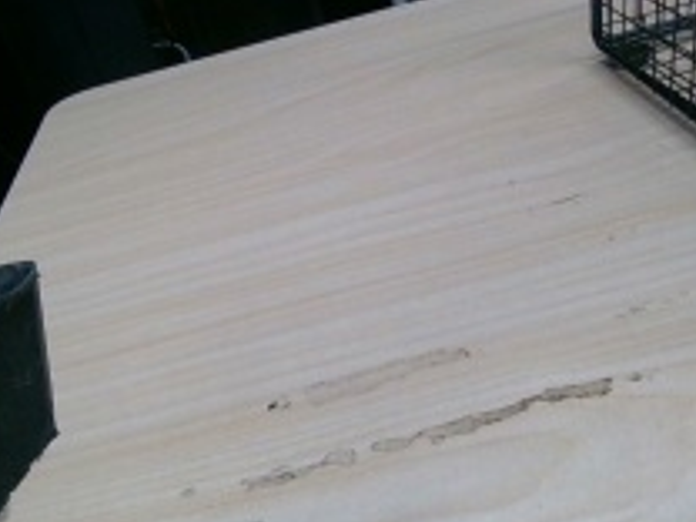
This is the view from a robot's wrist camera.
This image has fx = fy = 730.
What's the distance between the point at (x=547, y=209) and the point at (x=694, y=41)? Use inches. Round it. 4 in
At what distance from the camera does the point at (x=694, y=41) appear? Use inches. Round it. 12 in
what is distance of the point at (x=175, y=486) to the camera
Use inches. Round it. 7 in
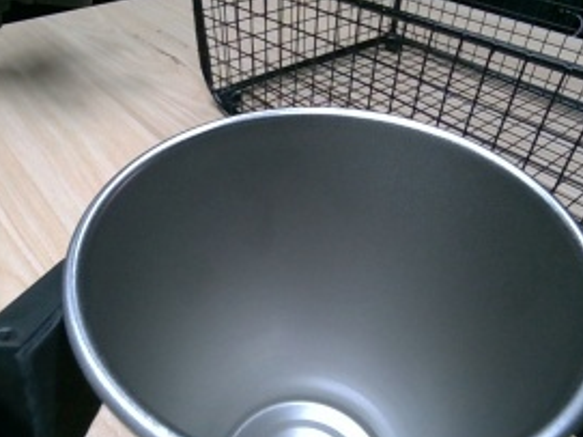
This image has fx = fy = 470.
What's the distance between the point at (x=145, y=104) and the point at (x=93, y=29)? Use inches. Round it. 7 in
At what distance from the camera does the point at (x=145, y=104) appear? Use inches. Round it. 14 in
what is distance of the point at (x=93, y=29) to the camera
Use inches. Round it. 18 in
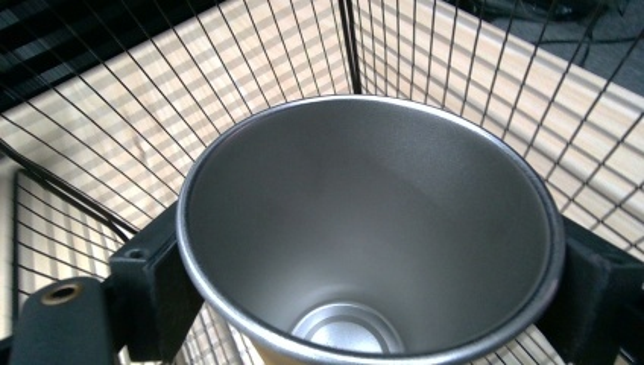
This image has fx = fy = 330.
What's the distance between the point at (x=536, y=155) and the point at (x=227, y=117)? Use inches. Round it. 10 in
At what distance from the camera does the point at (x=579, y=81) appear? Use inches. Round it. 10 in
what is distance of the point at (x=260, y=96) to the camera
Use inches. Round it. 13 in
